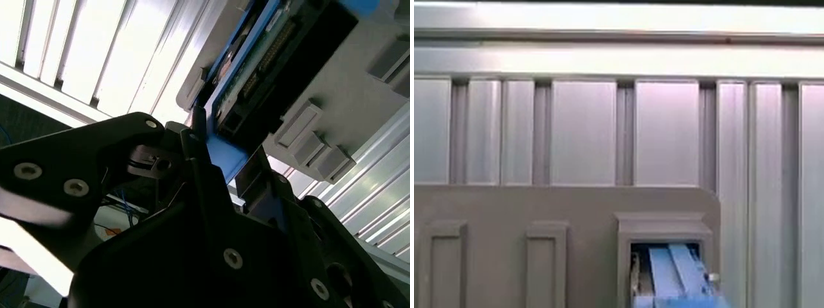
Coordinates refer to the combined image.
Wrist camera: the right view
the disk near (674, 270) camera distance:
19 cm
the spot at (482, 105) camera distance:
28 cm
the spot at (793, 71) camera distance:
28 cm
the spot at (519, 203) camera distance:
27 cm
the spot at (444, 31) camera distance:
28 cm
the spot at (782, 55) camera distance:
28 cm
